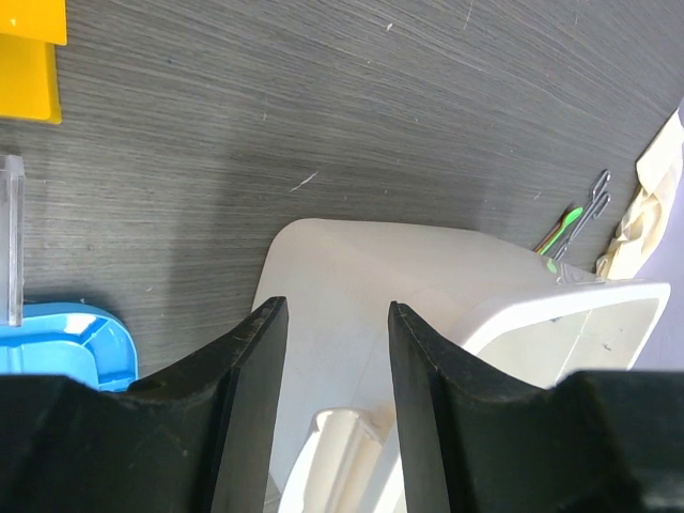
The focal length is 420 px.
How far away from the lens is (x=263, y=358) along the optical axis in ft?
0.335

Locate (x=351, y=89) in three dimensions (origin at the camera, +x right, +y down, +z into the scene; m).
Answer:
(0.006, -0.119, 0.295)

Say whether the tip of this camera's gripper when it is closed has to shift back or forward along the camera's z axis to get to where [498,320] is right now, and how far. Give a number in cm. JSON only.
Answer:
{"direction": "forward", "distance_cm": 2.3}

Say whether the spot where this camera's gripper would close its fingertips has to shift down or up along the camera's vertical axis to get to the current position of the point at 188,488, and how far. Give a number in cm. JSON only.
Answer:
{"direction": "down", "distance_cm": 1.7}

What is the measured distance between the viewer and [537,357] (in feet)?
1.459

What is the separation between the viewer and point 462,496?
68 millimetres

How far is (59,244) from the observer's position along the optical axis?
0.225 meters

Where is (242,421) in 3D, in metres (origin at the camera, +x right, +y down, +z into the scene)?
(-0.019, 0.032, 0.081)

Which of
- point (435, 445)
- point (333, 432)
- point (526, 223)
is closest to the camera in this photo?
point (435, 445)

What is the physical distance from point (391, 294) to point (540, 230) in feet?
1.374

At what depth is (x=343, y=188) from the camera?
1.076ft

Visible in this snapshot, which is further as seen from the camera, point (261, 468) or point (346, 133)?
point (346, 133)

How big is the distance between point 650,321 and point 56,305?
0.453 m

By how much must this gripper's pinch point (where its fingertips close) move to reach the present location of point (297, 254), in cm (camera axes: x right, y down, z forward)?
(-2.7, -1.9, 13.0)

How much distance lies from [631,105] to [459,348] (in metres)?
0.638

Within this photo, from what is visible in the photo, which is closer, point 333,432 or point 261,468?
point 261,468

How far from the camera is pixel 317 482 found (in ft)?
0.700

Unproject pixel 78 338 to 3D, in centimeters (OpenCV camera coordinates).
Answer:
(-15.5, 4.7, 24.5)

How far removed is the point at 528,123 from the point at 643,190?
415 millimetres

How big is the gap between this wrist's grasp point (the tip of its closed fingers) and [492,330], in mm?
69

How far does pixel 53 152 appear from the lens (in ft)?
0.679

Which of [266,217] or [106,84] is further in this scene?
[266,217]

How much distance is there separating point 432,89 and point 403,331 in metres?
0.283

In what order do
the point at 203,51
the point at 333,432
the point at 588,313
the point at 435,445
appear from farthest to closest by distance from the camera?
the point at 588,313
the point at 203,51
the point at 333,432
the point at 435,445

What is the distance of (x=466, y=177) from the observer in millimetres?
415

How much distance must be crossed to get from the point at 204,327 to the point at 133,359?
5.2 cm

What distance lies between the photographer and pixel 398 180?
0.359m
